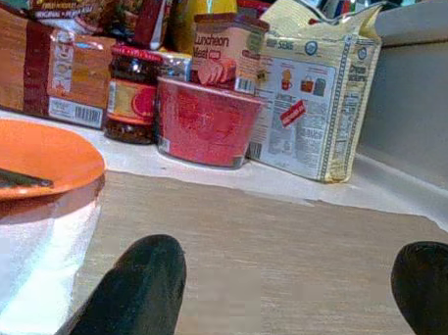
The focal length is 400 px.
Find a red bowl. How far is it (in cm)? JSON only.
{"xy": [205, 123], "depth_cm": 43.6}
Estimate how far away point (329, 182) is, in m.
0.530
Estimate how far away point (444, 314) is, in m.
0.081
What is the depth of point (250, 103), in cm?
44.4
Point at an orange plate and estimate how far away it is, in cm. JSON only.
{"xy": [35, 149], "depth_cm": 31.7}
